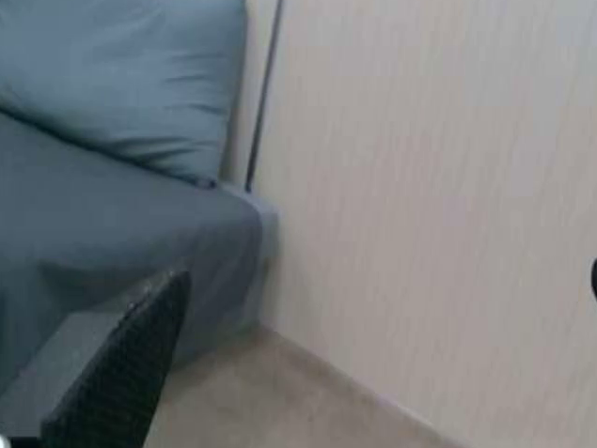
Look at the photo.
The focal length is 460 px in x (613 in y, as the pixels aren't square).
Looking at the surface at (x=436, y=390) and the surface at (x=298, y=258), the one further back is the surface at (x=298, y=258).
For the surface at (x=172, y=36) versus the surface at (x=500, y=25), the deeper object is the surface at (x=172, y=36).
The surface at (x=436, y=390) lies at a distance from the surface at (x=500, y=25) of about 0.7 meters.
Seen from the camera, the surface at (x=323, y=239) lies at a depth of 1.3 meters.
The surface at (x=178, y=115) sits 1.2 meters from the camera.
Along the camera's viewing axis, the surface at (x=227, y=344) is 1.2 meters out.
Going straight from the surface at (x=298, y=258) to the surface at (x=178, y=115) covers 0.4 meters.
